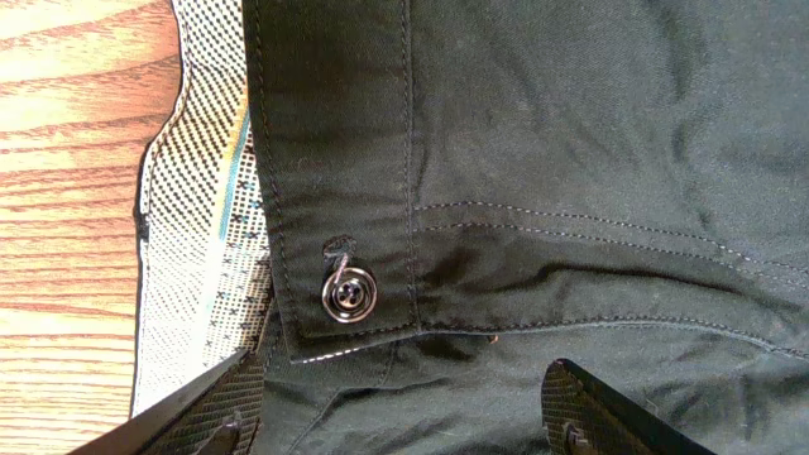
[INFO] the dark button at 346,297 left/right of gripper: Left.
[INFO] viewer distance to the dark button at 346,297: 14 centimetres.
